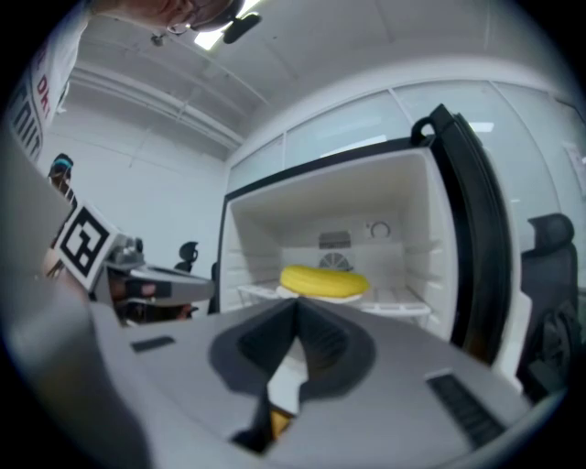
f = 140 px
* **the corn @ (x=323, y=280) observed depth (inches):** 8
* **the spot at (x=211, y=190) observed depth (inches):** 72
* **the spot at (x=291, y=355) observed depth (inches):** 12
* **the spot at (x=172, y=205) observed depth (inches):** 55
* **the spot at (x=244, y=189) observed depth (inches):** 11
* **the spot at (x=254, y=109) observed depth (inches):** 81
